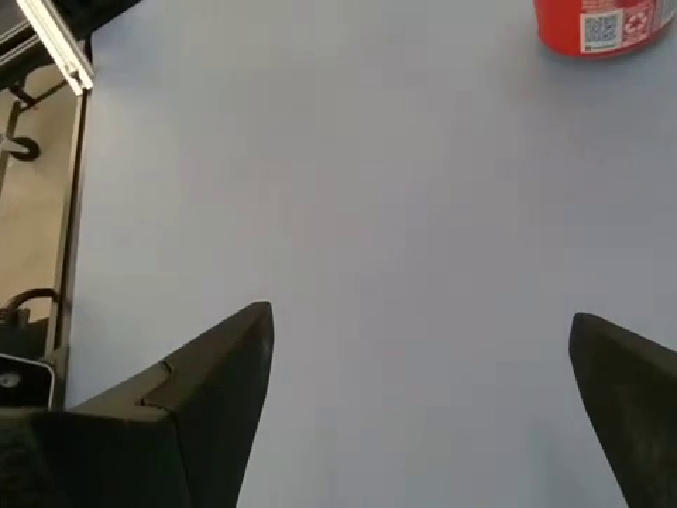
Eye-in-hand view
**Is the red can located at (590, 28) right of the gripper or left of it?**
right

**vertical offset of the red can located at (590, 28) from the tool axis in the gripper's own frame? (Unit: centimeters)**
up by 8.0

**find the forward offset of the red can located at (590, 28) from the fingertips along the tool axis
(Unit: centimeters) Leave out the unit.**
13.6

